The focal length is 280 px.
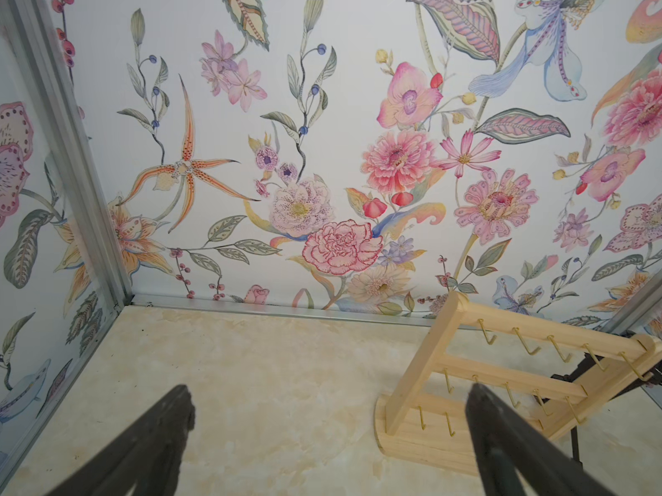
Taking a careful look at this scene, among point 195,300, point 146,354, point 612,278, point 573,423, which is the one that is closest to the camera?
point 573,423

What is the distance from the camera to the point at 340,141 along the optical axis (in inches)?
17.84

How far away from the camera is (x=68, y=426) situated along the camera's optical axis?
395 millimetres

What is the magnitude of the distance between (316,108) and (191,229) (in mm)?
314

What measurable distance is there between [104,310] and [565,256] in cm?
96.8

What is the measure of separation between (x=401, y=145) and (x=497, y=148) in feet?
0.537

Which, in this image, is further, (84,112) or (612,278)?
(612,278)

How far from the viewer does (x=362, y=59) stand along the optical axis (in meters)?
0.393

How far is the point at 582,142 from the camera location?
470 millimetres

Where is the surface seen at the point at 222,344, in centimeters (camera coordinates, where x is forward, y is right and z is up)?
(53.0, -20.3, -16.9)

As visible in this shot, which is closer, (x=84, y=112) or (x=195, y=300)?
(x=84, y=112)

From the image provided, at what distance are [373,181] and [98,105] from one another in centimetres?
43.7

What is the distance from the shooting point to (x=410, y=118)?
1.435 feet

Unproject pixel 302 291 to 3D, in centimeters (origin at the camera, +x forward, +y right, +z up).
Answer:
(62.7, -6.3, -8.9)

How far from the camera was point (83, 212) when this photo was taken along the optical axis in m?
0.479

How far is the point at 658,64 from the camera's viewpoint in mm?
410

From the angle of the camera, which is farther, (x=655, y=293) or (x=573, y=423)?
(x=655, y=293)

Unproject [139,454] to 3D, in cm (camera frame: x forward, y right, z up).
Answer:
(7.1, -4.8, -4.8)

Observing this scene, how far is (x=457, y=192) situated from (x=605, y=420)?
1.659 ft

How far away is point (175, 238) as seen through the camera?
544mm

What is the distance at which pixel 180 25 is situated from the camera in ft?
1.196

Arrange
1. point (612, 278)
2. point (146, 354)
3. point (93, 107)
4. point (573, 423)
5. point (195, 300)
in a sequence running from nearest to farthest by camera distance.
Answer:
1. point (573, 423)
2. point (93, 107)
3. point (146, 354)
4. point (195, 300)
5. point (612, 278)

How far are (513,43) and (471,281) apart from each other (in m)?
0.420
